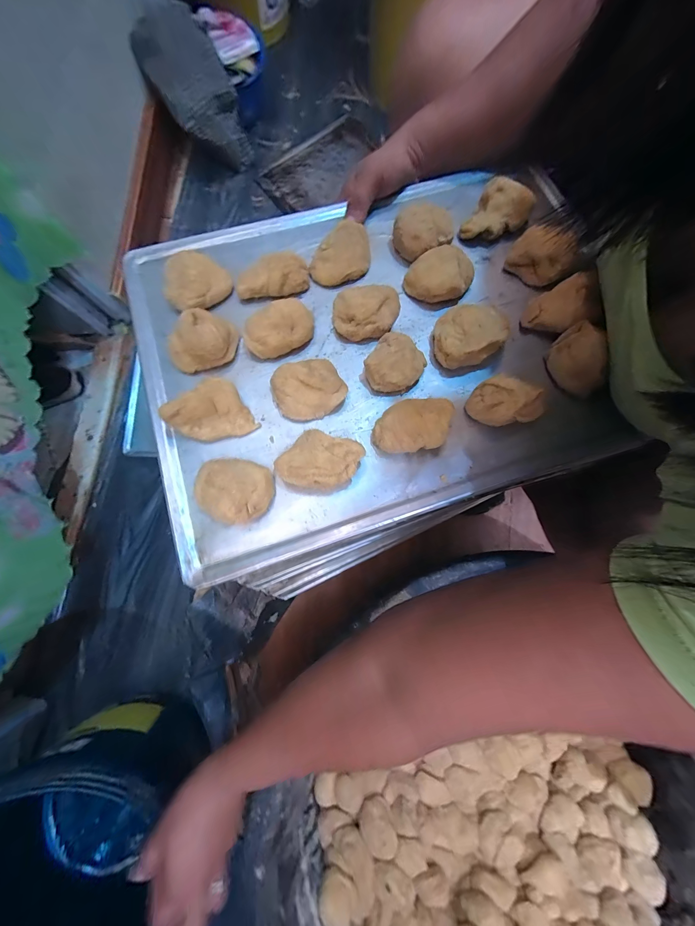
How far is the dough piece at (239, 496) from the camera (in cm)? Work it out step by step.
Edge pixels: (193, 491), (275, 491)
Physical size ≈ 6.1 cm
Size in the image = 275 - 193 = 82 px
Focal length ≈ 300 px
Distance = focal length * physical size / size in the image = 300 * 6.1 / 82 = 22.3 cm
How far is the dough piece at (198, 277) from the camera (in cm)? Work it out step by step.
Edge pixels: (163, 283), (233, 283)
Physical size ≈ 6.2 cm
Size in the image = 233 - 163 = 70 px
Distance = focal length * physical size / size in the image = 300 * 6.2 / 70 = 26.6 cm
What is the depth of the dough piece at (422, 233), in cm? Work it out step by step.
Edge pixels: (413, 202), (412, 262)
Physical size ≈ 5.7 cm
Size in the image = sqrt((413 - 412)^2 + (262 - 202)^2) = 60 px
Distance = focal length * physical size / size in the image = 300 * 5.7 / 60 = 28.5 cm
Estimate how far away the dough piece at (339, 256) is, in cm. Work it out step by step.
Edge pixels: (342, 219), (342, 285)
Physical size ≈ 6.3 cm
Size in the image = 285 - 219 = 66 px
Distance = focal length * physical size / size in the image = 300 * 6.3 / 66 = 28.6 cm
